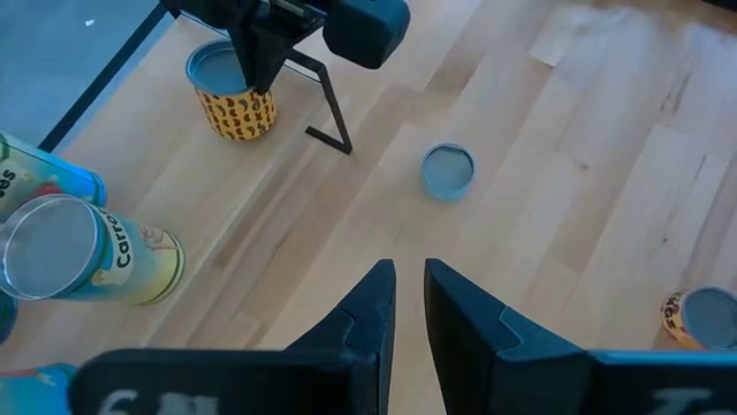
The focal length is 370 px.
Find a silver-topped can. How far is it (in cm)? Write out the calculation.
Location: (83, 255)
Edge pixels: (89, 300), (93, 206)
Apparent span = √((93 − 89)² + (300 − 206)²) = 94 px
True span ≈ 6.4 cm
Depth = focal length × true span / apparent span = 370 × 6.4 / 94 = 25.2 cm
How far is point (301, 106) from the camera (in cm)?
35.8
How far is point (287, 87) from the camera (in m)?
0.365
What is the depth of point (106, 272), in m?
0.244
